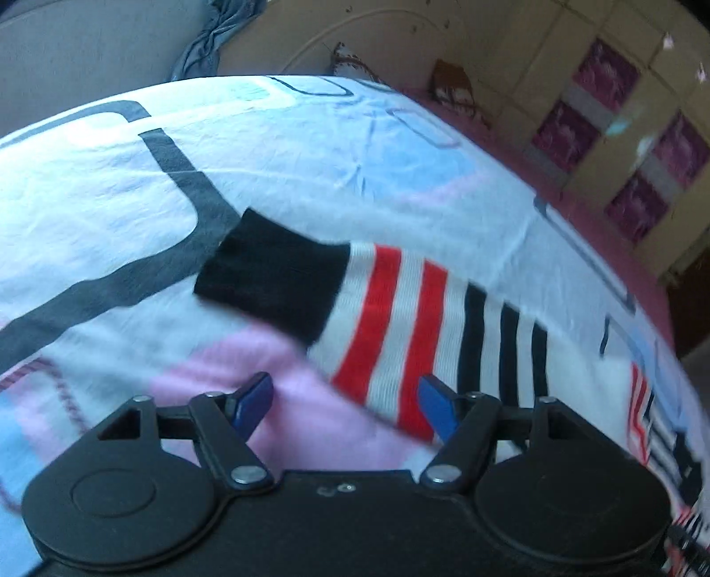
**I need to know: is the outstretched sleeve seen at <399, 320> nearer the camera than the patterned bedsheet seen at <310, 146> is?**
Yes

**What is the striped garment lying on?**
a patterned sheet

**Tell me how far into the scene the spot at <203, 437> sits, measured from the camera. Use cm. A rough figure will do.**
7 centimeters

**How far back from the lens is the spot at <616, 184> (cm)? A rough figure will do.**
162 centimeters

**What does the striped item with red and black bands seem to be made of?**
It seems to be made of soft knitted fabric.

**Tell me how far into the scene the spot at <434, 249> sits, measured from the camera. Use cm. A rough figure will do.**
22 centimeters

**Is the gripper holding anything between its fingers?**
No, its fingers are open and it doesn't appear to be holding anything.

